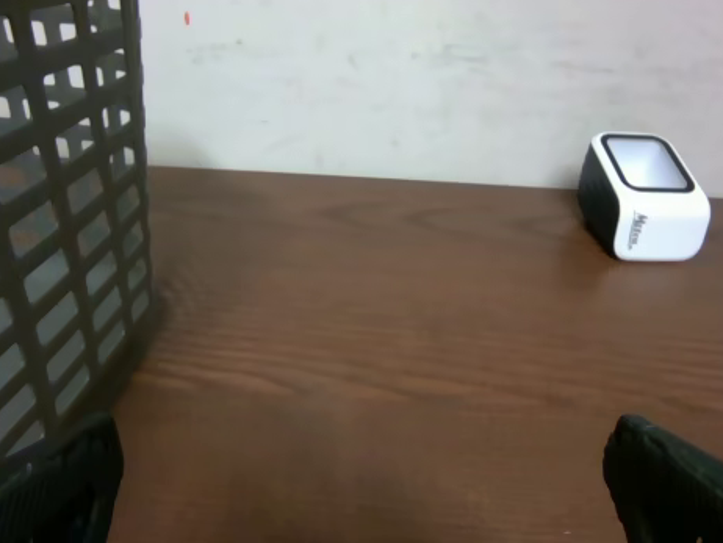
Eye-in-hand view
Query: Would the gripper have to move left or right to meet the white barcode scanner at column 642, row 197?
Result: right
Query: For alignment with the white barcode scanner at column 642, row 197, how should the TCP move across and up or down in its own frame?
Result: right: 9.6 in / down: 2.8 in
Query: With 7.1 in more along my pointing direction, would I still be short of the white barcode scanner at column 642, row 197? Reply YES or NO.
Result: YES
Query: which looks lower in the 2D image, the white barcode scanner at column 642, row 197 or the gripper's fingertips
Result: the gripper's fingertips
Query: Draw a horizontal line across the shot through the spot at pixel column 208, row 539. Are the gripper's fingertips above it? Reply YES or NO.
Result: YES
